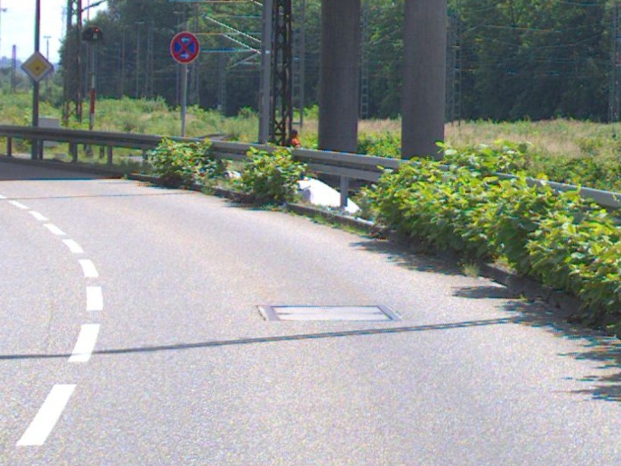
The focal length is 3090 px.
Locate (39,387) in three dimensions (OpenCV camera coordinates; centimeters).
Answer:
(-146, 83, 1685)

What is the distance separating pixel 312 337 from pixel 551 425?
18.4ft

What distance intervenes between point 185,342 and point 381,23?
5909cm

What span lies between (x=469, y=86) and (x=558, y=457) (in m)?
58.6

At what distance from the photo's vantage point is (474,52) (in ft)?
236

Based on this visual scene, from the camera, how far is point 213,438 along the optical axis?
14.3 metres

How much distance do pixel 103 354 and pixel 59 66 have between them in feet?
192

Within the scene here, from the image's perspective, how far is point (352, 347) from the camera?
64.0 ft

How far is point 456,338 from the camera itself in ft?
66.1

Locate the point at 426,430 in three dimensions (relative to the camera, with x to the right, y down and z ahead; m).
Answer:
(0.54, 0.92, 14.47)

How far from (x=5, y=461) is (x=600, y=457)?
256 centimetres

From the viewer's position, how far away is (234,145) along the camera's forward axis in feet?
180

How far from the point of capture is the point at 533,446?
13.8 m

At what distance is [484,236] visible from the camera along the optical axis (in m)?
28.8

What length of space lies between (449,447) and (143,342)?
610 centimetres

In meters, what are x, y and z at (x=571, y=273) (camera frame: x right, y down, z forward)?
(2.01, 0.31, 23.83)

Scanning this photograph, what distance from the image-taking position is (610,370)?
17.7m

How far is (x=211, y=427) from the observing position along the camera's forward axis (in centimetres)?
1475
